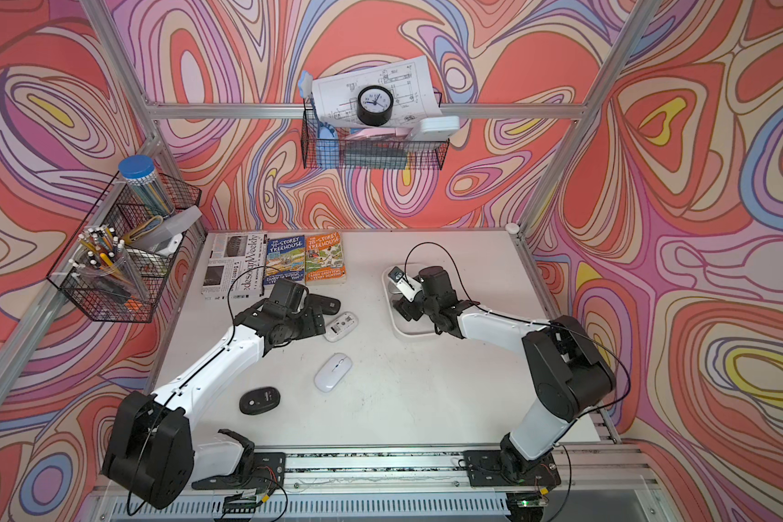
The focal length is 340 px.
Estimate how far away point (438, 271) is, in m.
0.753
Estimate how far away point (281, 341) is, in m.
0.635
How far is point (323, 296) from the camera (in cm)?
103.6
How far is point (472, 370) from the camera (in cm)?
90.3
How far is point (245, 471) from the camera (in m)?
0.657
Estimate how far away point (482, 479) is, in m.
0.736
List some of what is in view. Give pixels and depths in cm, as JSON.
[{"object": "aluminium base rail", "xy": [321, 483], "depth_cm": 73.7}, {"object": "black round mouse", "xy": [259, 400], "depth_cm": 82.2}]
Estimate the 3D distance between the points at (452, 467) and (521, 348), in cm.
40.4
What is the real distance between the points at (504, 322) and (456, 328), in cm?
11.9
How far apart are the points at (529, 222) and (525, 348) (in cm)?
87.0
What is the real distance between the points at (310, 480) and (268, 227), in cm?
81.9
